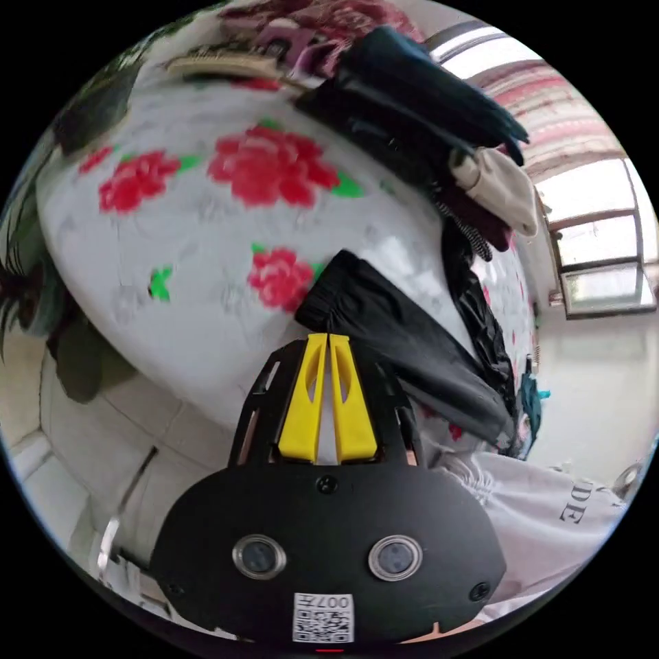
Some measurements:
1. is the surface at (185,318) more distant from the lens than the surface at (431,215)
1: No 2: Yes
1
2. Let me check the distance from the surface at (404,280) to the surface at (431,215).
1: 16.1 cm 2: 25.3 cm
2
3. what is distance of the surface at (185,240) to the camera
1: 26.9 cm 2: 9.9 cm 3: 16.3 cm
3
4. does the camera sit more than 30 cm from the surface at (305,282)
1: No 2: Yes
1
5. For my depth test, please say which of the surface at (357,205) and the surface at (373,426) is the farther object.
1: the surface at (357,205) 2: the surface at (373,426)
1
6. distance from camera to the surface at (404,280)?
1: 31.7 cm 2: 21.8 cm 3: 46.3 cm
1
